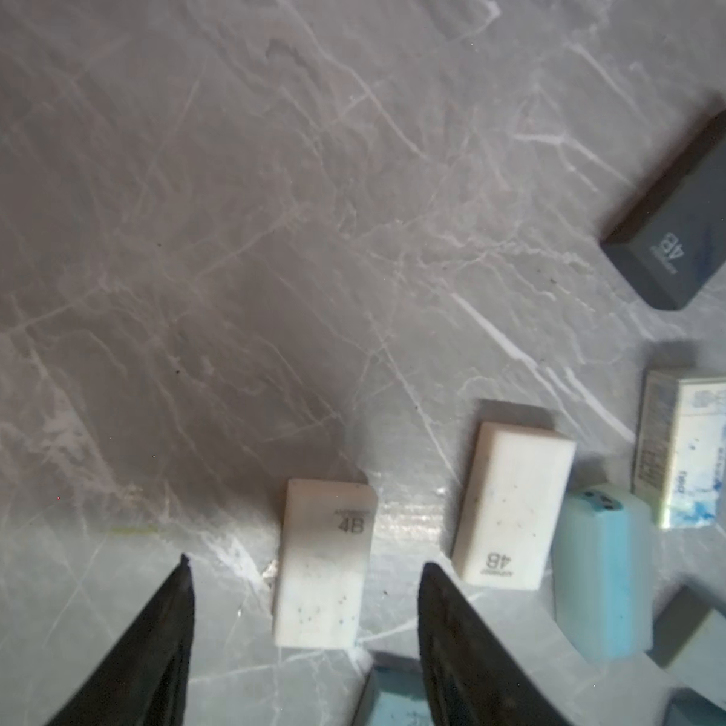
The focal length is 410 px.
Question: To slide the light blue eraser at (602, 546) away from the centre of the photo, which side of it should you push on, left or right?
Answer: left

Question: Which side edge of the image, left or right, would the light blue eraser at (602, 546) reach if pushed sideways along the longest route out?
Answer: left

